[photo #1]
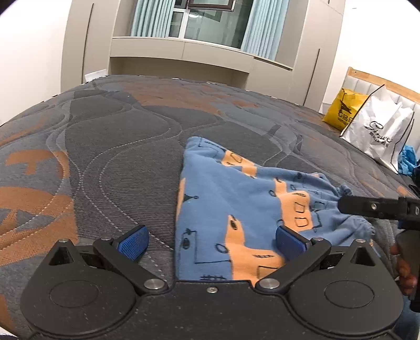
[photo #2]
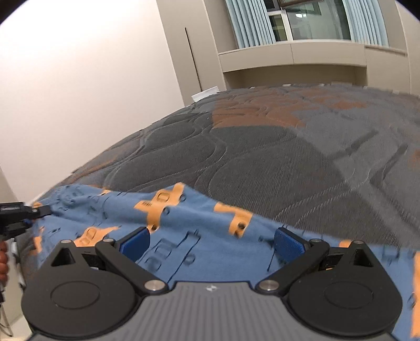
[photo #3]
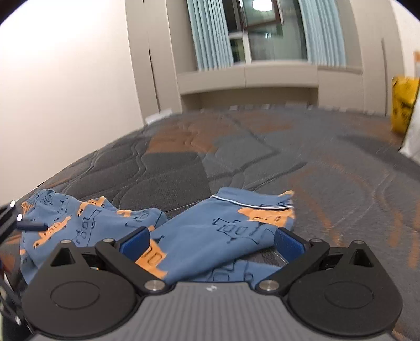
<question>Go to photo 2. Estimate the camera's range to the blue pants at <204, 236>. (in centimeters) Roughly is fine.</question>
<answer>approx. 18 cm</answer>
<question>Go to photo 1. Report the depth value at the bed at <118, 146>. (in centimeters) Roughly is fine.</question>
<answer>approx. 27 cm</answer>
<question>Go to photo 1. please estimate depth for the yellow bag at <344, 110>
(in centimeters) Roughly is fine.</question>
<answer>approx. 82 cm</answer>
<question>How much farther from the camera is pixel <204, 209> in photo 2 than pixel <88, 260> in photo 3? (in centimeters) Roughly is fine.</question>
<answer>14 cm</answer>
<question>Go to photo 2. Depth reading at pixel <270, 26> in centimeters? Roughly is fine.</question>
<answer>approx. 151 cm</answer>
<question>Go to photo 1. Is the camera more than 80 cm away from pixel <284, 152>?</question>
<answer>no</answer>
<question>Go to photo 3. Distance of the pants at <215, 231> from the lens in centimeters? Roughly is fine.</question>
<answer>approx. 23 cm</answer>
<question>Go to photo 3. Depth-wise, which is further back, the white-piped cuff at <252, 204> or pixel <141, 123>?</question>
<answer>pixel <141, 123></answer>
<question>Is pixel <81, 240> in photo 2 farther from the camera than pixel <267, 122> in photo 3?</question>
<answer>no</answer>
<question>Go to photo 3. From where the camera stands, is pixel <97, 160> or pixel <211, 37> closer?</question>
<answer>pixel <97, 160></answer>
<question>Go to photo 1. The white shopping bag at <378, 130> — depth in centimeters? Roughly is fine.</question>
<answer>approx. 58 cm</answer>
